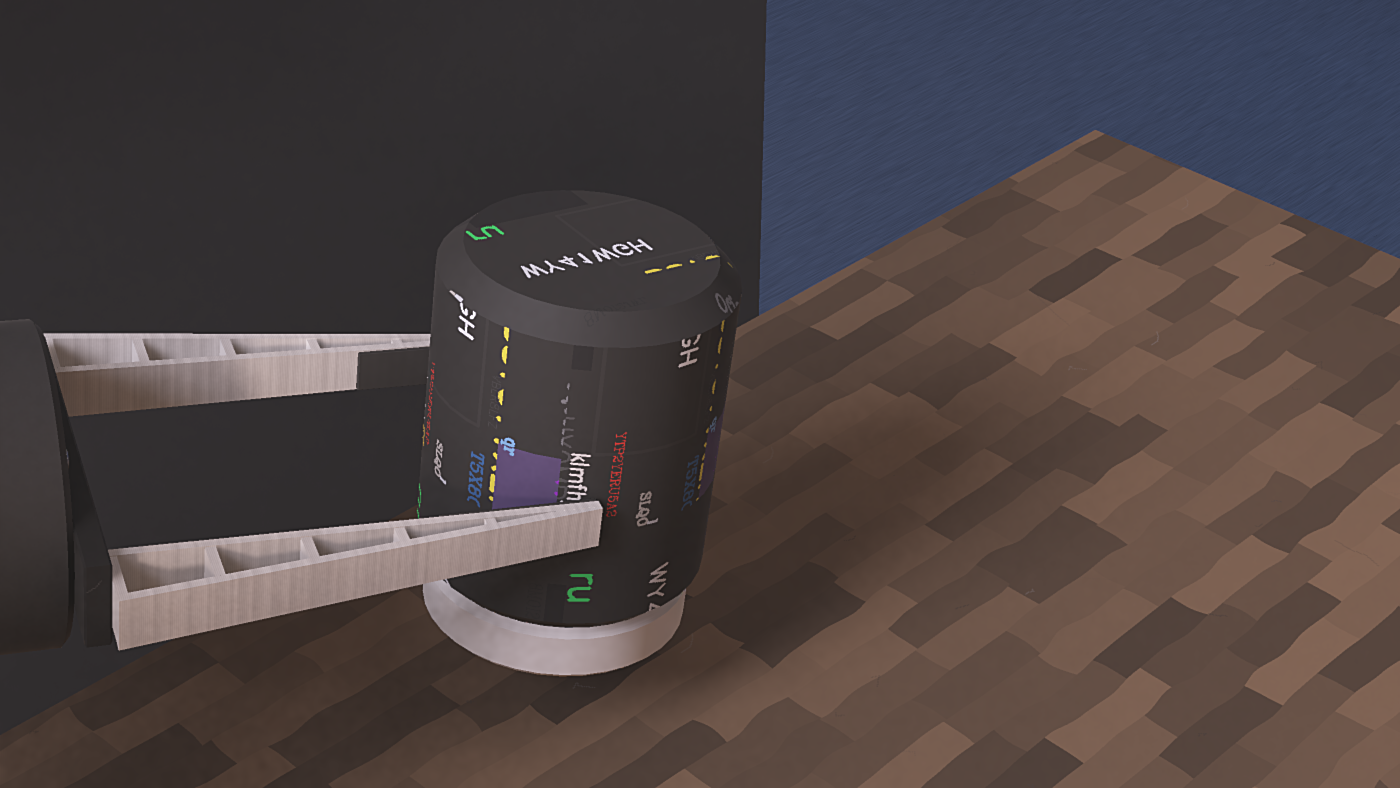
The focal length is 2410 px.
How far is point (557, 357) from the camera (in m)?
0.548
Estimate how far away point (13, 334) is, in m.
0.536
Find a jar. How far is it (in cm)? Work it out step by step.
Pixel: (577, 409)
Endpoints: (558, 675), (595, 192)
Apparent size = √((595 - 558)² + (675 - 192)²) = 484 px
Actual size ≈ 12.0 cm
Depth = focal length × actual size / apparent size = 2410 × 12.0 / 484 = 59.8 cm
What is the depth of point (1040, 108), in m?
2.366
